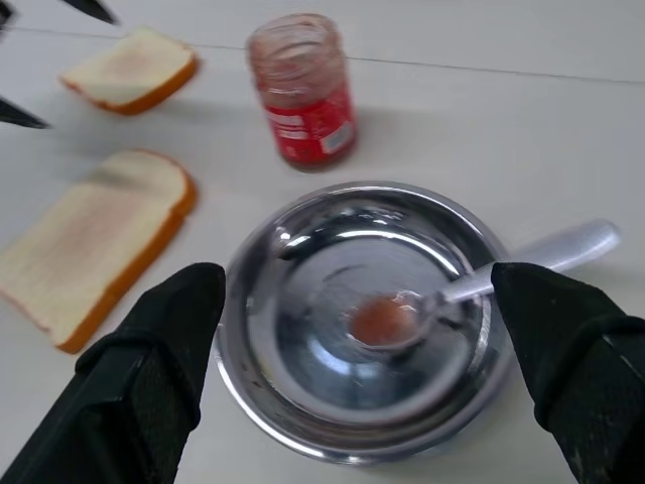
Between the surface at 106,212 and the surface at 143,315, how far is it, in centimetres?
22.9 cm.
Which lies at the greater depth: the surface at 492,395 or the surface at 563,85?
The surface at 563,85.
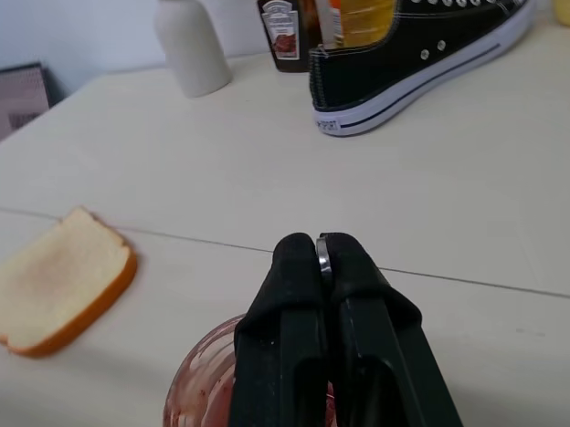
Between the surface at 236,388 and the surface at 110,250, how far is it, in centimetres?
25.2 cm.
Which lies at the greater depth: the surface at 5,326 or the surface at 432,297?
The surface at 5,326.
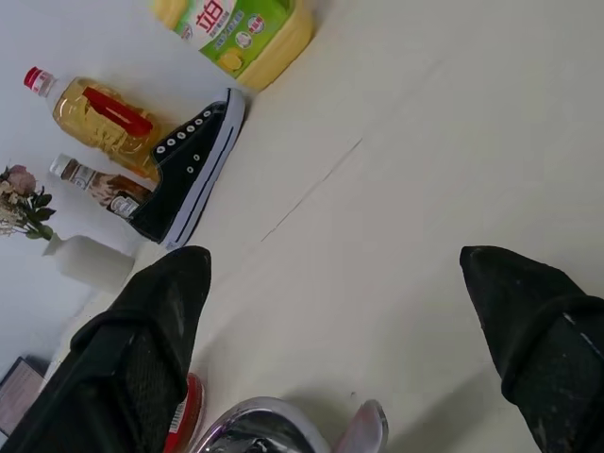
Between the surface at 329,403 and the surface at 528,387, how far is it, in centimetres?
11.1 cm.
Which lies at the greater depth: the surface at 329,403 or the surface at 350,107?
The surface at 350,107.
